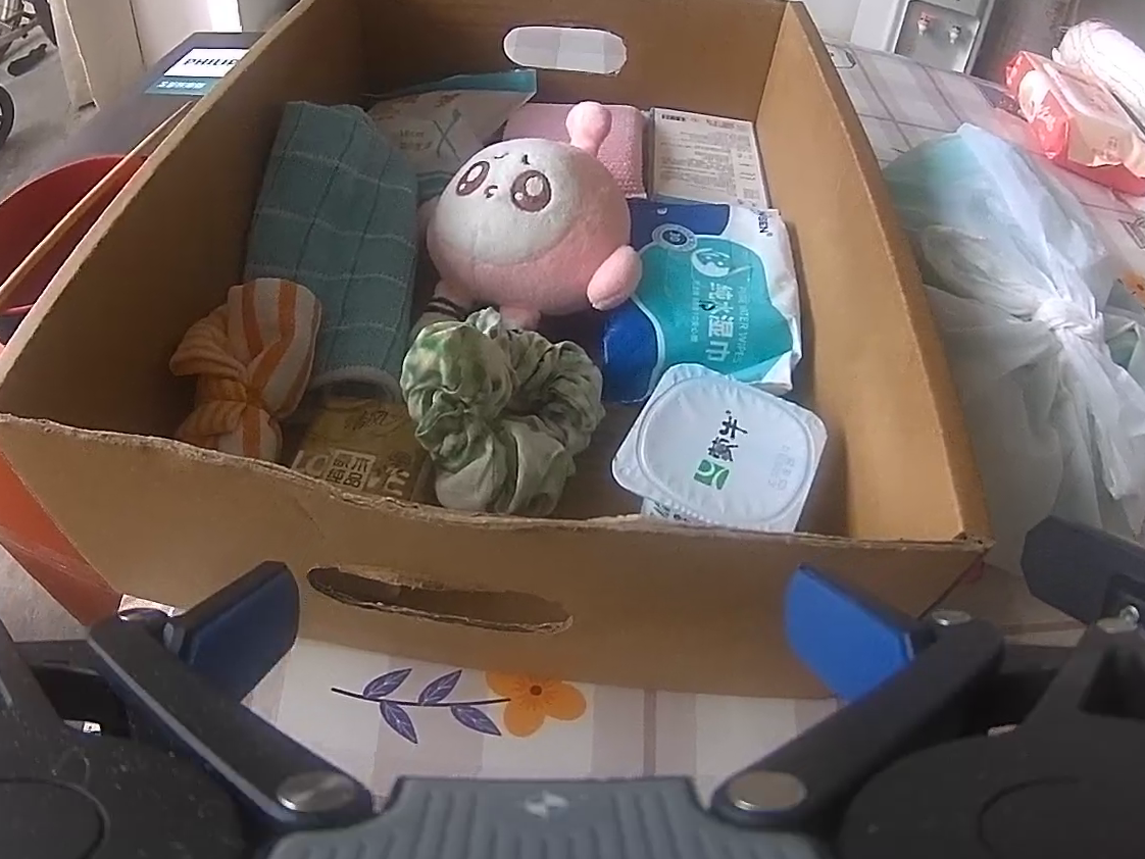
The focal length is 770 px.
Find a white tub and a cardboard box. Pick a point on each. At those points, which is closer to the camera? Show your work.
White tub: at (719, 457), depth ≈ 25.0 cm
Cardboard box: at (637, 604), depth ≈ 20.5 cm
Depths: 20.5 < 25.0
Answer: cardboard box
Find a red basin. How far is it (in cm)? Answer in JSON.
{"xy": [14, 246], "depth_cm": 41.3}
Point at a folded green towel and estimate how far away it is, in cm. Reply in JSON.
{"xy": [333, 228], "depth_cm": 35.0}
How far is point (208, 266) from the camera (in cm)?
30.8
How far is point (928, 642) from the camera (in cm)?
9.3
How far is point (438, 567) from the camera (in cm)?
19.6
